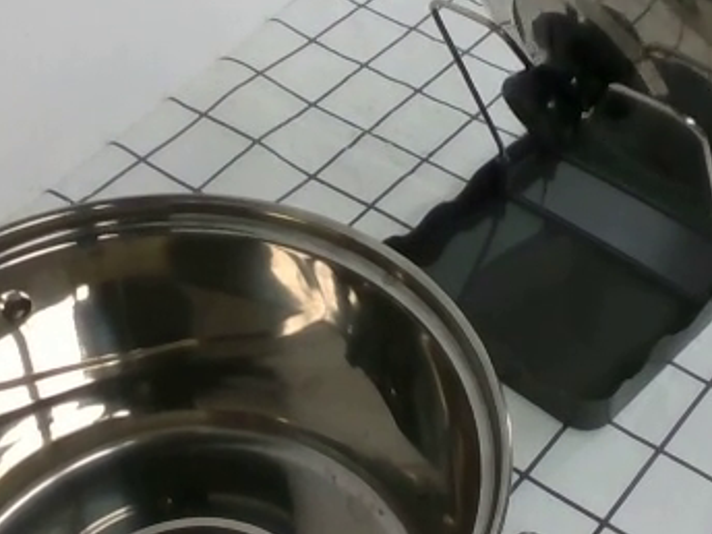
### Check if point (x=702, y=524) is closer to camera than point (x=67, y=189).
Yes

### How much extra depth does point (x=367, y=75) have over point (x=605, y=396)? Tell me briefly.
Depth-wise, point (x=367, y=75) exceeds point (x=605, y=396) by 20.2 cm.

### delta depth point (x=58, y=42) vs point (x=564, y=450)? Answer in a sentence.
The depth offset of point (x=58, y=42) relative to point (x=564, y=450) is 8.6 cm.

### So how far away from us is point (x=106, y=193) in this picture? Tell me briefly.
The image puts point (x=106, y=193) at a depth of 70.4 cm.

